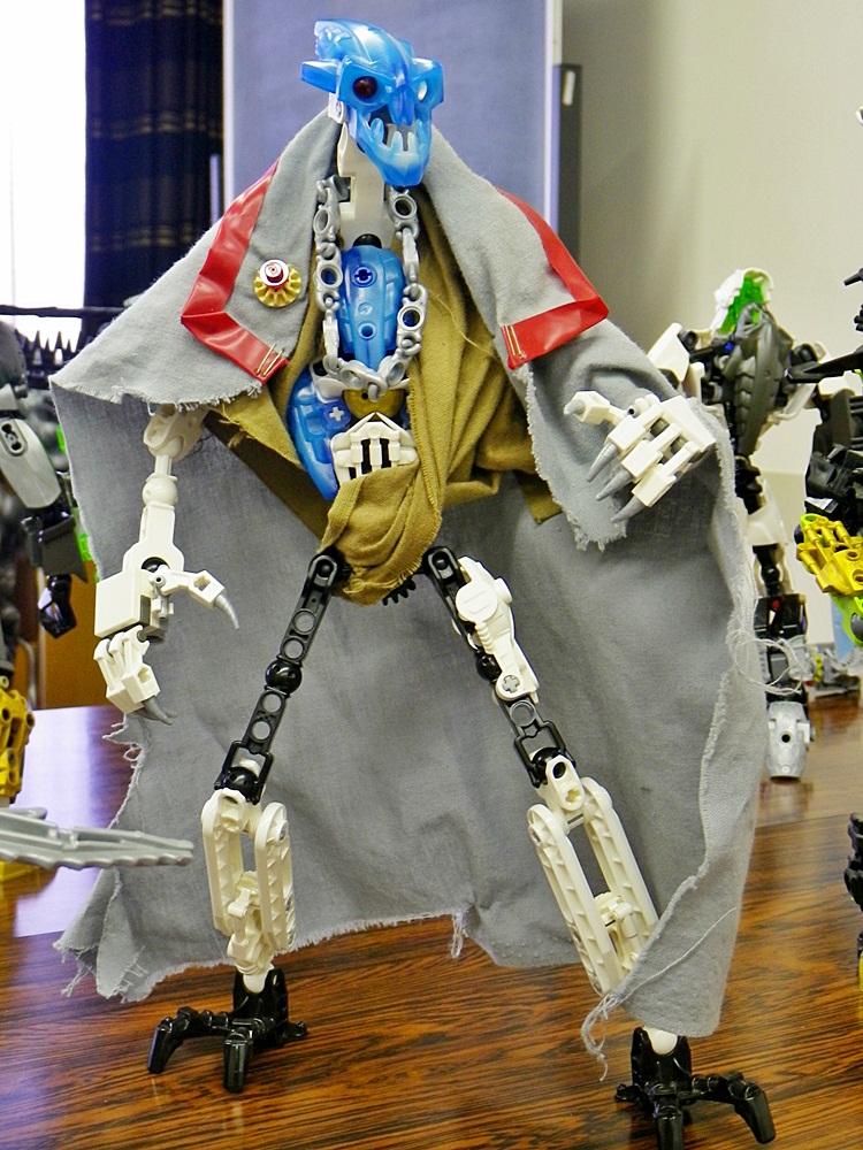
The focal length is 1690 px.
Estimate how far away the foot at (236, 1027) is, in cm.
47.1
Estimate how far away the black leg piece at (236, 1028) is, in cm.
47.1
